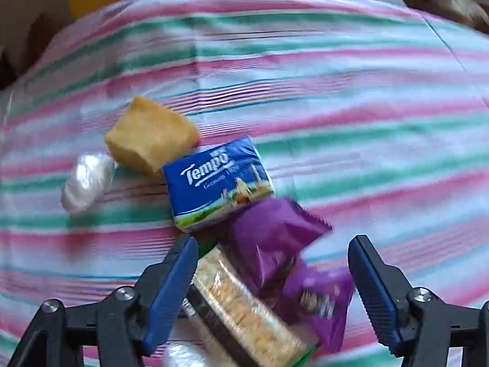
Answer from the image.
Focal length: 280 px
The camera sees the cracker pack @ [242, 336] at a depth of 14 centimeters.
Judging by eye, the blue Tempo tissue pack @ [220, 181] is 19 centimeters from the camera.
Going straight from the cracker pack @ [242, 336] to the blue Tempo tissue pack @ [220, 181] covers 11 centimeters.
